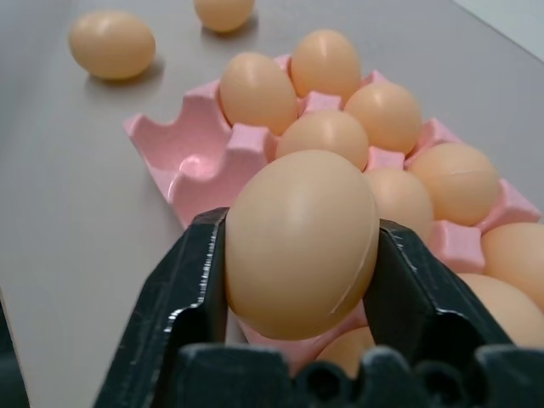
### Determine the physical width of the pale orange egg at pixel (302, 241).
Somewhere near 4 cm.

### Could you estimate how far the pale orange egg at pixel (302, 241) is from the camera?
The depth is 7 cm.

